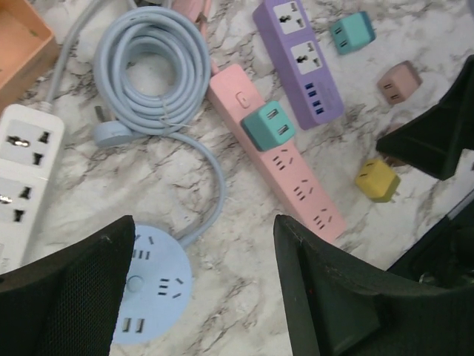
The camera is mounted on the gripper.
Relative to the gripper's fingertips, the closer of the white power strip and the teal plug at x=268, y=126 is the teal plug.
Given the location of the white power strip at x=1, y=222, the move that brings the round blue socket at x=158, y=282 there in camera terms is 0.120 metres left, 0.061 metres up and 0.041 metres back.
